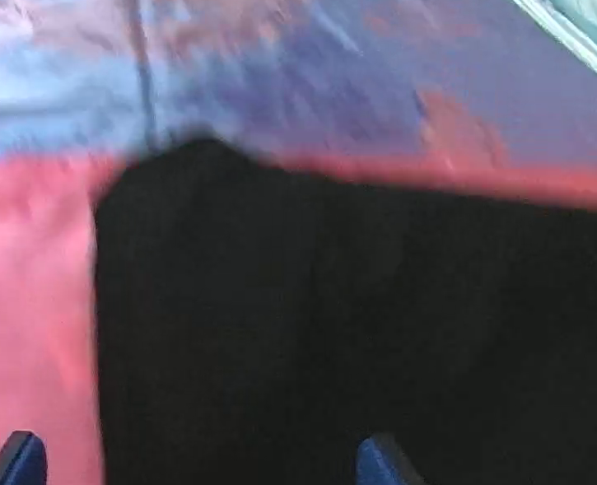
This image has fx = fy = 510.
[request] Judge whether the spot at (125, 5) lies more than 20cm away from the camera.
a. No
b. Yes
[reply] b
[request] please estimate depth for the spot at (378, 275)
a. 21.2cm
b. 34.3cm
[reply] a
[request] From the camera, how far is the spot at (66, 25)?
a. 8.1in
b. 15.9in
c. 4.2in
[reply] b
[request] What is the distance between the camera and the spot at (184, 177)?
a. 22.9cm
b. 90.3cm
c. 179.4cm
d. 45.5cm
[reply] a
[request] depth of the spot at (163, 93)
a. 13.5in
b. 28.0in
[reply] a
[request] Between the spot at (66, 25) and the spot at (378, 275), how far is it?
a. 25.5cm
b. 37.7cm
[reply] b
